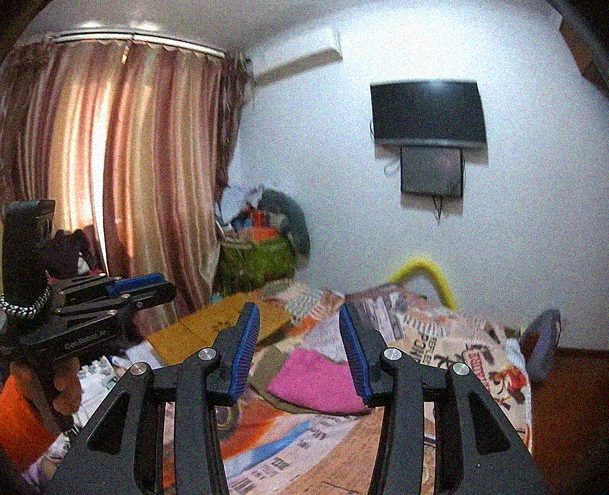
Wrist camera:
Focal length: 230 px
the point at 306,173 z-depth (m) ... 1.80
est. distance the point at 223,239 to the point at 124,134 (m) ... 1.16
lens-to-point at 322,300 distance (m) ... 1.14
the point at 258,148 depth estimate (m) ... 2.03
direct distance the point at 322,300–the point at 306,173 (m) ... 1.09
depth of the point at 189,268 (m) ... 1.65
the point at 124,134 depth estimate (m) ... 1.17
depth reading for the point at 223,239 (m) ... 1.81
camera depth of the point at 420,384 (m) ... 0.06
